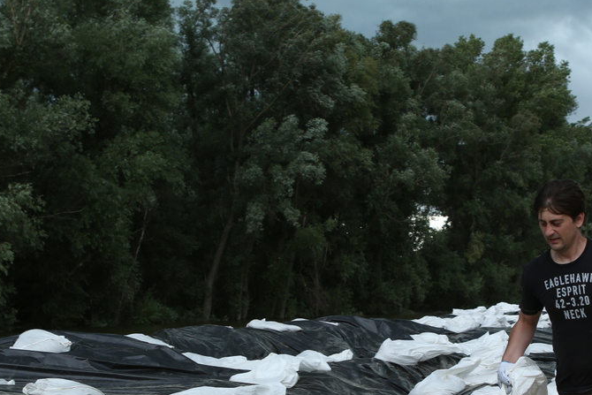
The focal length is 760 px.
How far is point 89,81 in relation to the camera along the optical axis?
19.7 m

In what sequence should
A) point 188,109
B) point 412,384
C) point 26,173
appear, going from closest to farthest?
1. point 412,384
2. point 26,173
3. point 188,109

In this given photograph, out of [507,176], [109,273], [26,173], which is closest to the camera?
[26,173]

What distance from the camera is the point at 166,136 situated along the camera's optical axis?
21.9 m

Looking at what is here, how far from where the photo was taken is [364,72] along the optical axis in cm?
2575

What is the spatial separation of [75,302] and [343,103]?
10082 mm

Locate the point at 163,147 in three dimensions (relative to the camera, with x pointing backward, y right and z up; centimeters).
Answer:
(-2114, -361, 135)

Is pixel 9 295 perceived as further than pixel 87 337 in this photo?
Yes

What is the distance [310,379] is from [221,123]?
18026mm

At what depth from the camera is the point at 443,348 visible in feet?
26.0

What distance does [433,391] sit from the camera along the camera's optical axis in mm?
6278

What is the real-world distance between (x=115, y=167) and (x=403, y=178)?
413 inches

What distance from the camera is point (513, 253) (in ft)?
105

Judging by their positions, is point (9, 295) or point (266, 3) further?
point (266, 3)

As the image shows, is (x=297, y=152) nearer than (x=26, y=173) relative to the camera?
No

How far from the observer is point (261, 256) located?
2489cm

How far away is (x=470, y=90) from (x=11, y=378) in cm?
2735

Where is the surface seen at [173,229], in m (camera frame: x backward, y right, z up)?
(-22.62, -3.59, -0.95)

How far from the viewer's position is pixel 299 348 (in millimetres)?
8949

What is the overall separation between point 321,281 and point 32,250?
1112cm

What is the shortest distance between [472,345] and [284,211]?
46.2 feet

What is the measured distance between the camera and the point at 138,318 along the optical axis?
2114 centimetres

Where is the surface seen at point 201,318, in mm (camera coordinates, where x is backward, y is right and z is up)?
(-22800, -2819, -3643)
